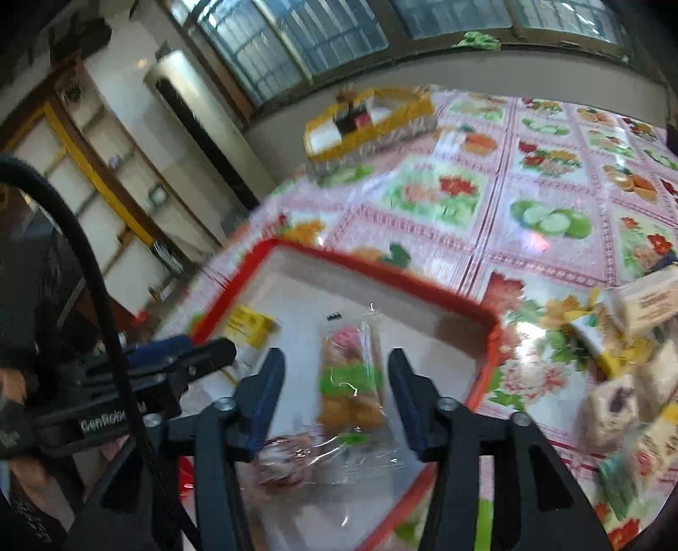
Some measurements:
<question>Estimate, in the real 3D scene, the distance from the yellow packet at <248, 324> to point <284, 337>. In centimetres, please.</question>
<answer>3.2</answer>
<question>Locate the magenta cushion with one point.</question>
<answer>magenta cushion not visible</answer>
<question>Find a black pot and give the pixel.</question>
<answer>no black pot visible</answer>
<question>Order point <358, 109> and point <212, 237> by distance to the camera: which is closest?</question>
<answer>point <358, 109></answer>
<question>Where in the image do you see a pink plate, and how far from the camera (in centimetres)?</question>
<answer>not in view</answer>
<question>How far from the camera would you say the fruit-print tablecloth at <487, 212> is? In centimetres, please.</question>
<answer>20.5</answer>
